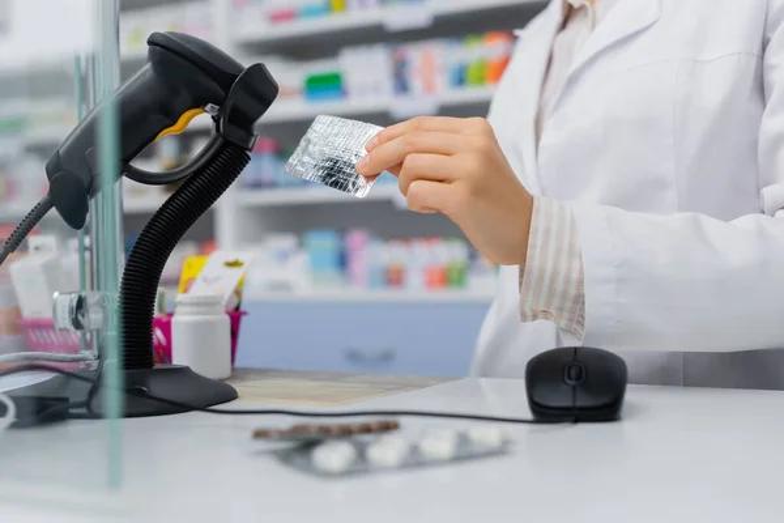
Give the depth of the black handheld scanner at (163, 114) relative to the camera. (in millimeters)

910 mm.

Find the real distance, not the image one, between the point at (488, 209) and the scanner holder at (205, 179). (in millimeters)

215 mm.

How far into the scene is the scanner holder at (205, 179), counting from the camera in millimeters?

960 mm.

Tell me: the point at (578, 154) or the blister pack on counter at (396, 453), which is nearer the camera?

The blister pack on counter at (396, 453).

Compute the depth of the point at (488, 209) in camera coordinates. (in millimeters)

954 mm.

Estimate how far the point at (578, 154) lies from the blister pack on counter at (396, 453) in the physical scene. (in millimeters)

621 mm.

From the camera, how far is the point at (65, 64) in millimeters?

711 mm.

Tell me the distance from the viewpoint to the point at (532, 124). (in millimeters)

1388 mm.

